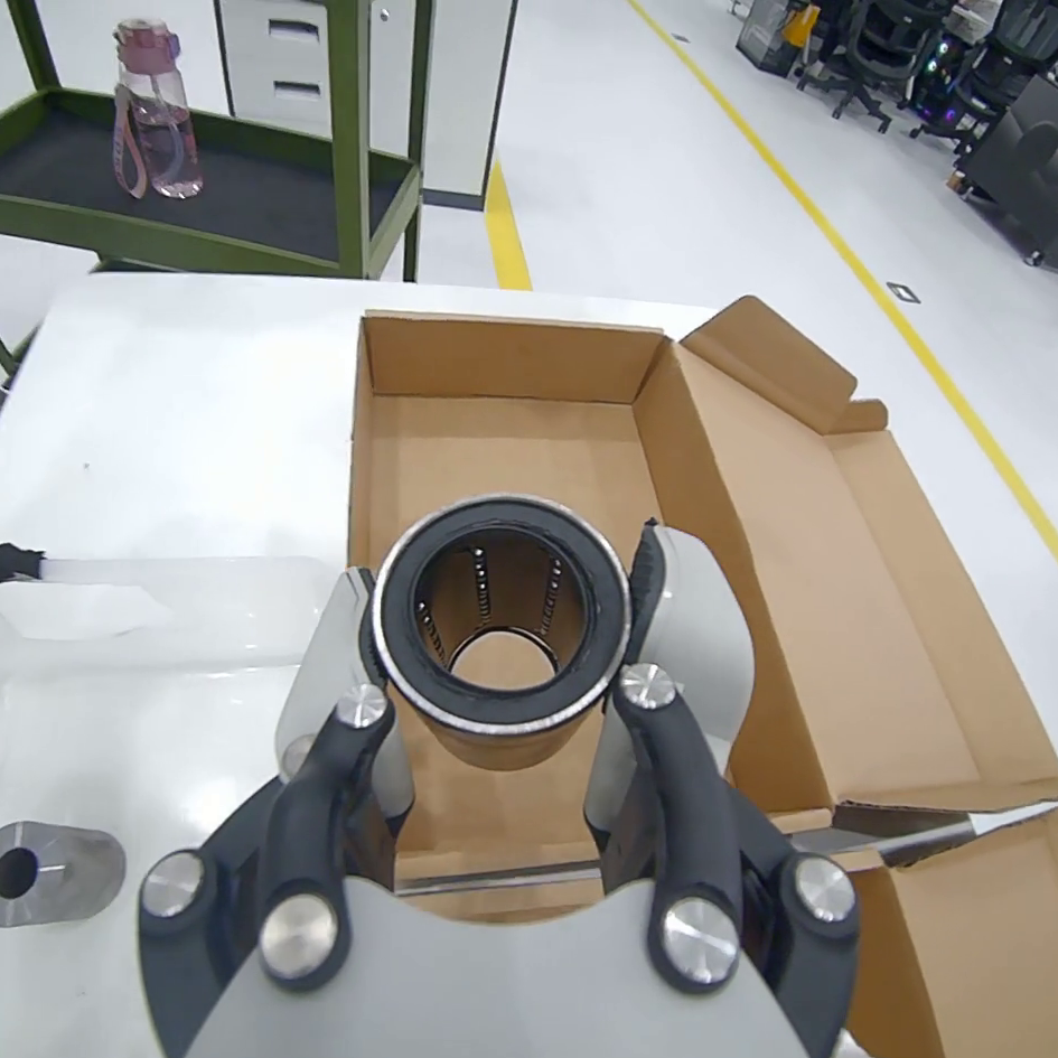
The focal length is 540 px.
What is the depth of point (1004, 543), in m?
1.32
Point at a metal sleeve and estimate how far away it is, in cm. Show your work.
Location: (497, 707)
Opposite edges: (410, 704), (602, 535)
Span in the image = √((602 − 410)² + (704 − 535)²) = 256 px
Actual span ≈ 5.1 cm
Depth = focal length × actual span / span in the image = 540 × 5.1 / 256 = 10.8 cm
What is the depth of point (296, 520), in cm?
34.0
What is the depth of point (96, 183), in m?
0.75
